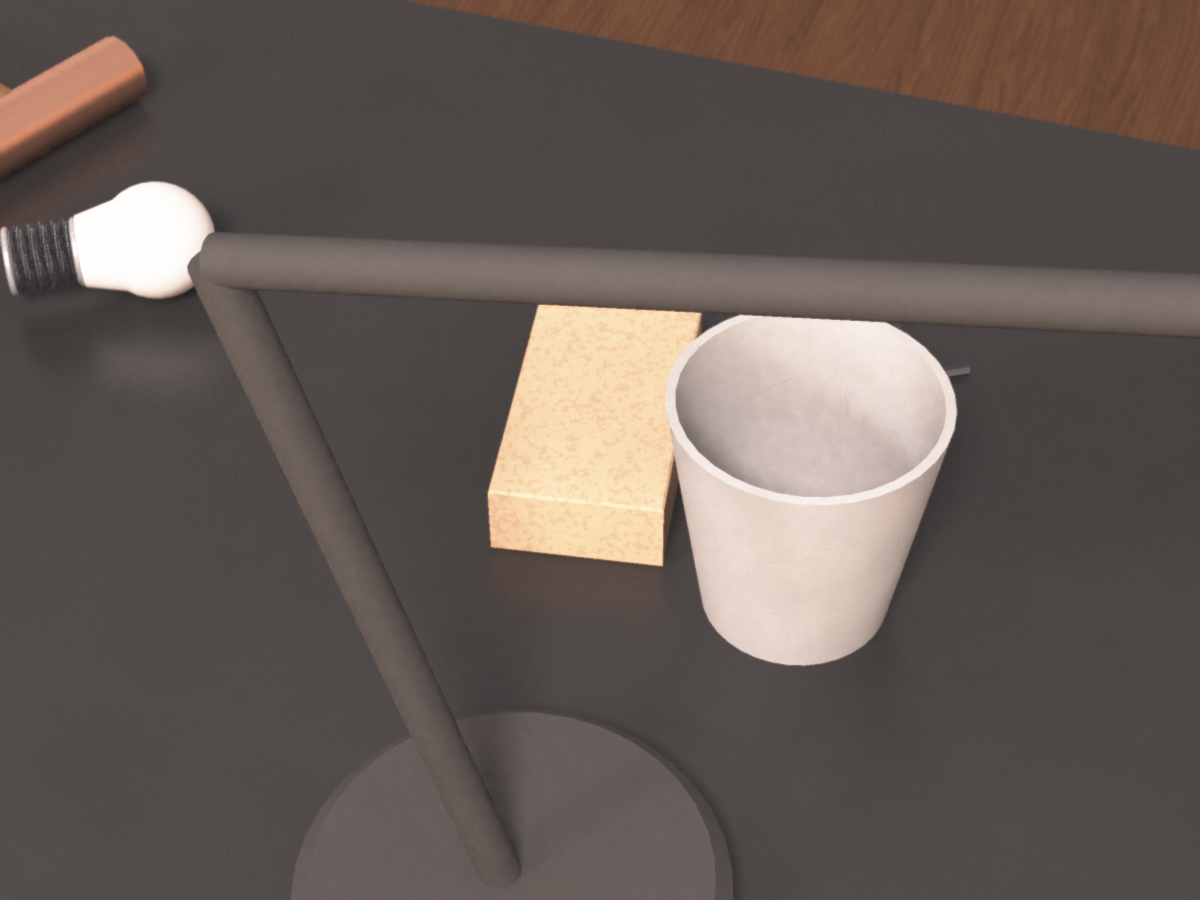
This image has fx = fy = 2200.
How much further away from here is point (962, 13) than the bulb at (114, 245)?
147.1 cm.
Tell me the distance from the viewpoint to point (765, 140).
I'd estimate 87.3 cm.
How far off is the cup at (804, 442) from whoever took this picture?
The cup at (804, 442) sits about 69.9 cm away.
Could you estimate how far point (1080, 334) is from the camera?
I'd estimate 78.9 cm.
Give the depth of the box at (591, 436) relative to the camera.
71.5 cm, roughly.
